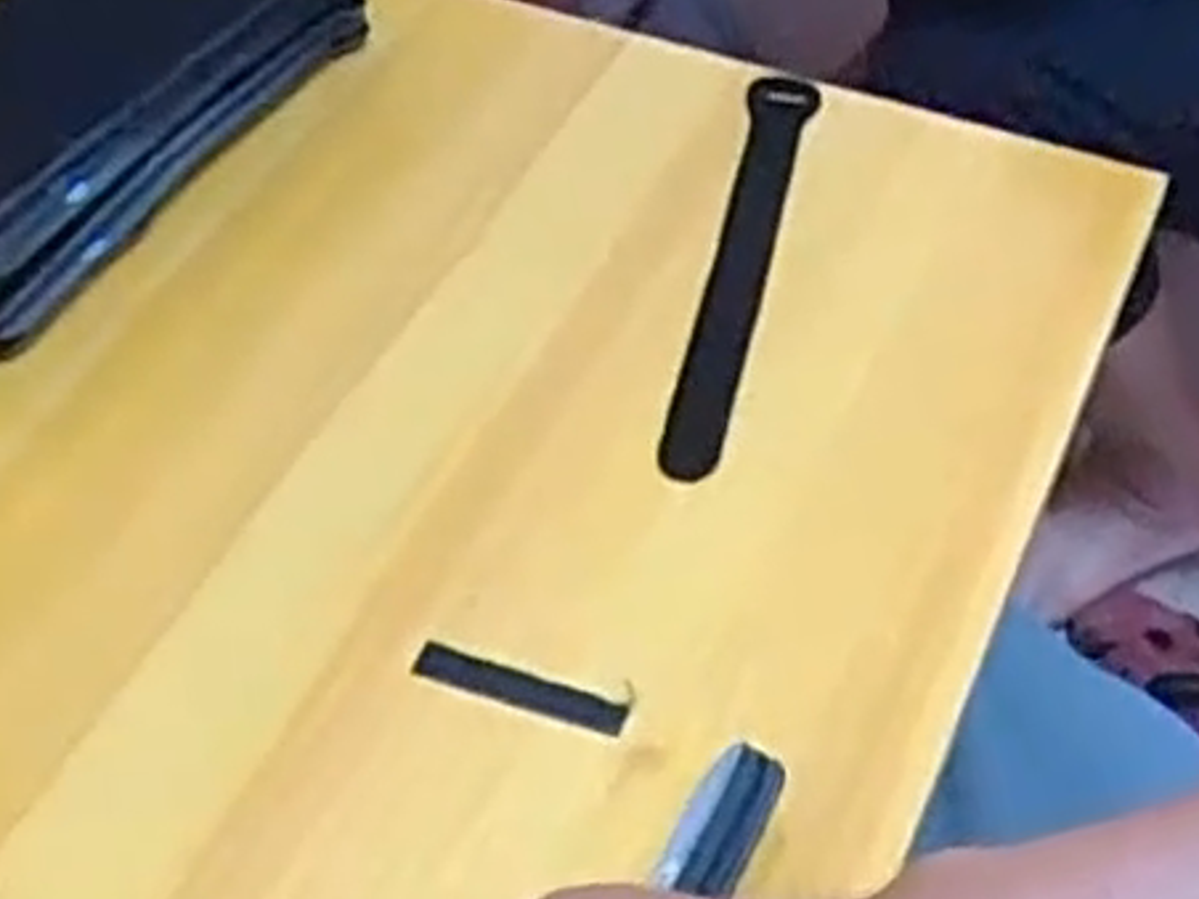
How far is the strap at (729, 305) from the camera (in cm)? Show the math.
Opposite edges: (788, 80), (678, 485)
Physical span ≈ 14.4 cm
Span in pixels = √((788 - 678)² + (485 - 80)²) = 420 px
Focal length ≈ 1690 px
Distance from the camera = focal length · physical span / span in pixels = 1690 · 14.4 / 420 = 57.9 cm
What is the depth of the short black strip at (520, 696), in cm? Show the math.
Opposite edges: (415, 656), (627, 723)
Physical span ≈ 6.1 cm
Span in pixels = √((627 - 415)² + (723 - 656)²) = 222 px
Distance from the camera = focal length · physical span / span in pixels = 1690 · 6.1 / 222 = 46.4 cm
